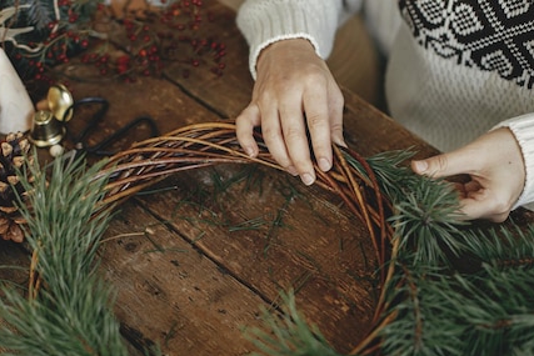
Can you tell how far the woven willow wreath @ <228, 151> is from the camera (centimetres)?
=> approx. 102.3 centimetres
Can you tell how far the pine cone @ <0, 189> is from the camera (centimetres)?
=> approx. 98.3 centimetres
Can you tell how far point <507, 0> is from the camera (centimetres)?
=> approx. 108.6 centimetres
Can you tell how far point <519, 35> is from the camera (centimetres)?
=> approx. 109.7 centimetres
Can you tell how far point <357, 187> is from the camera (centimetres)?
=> approx. 96.2 centimetres
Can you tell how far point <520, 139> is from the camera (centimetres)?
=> approx. 99.1 centimetres
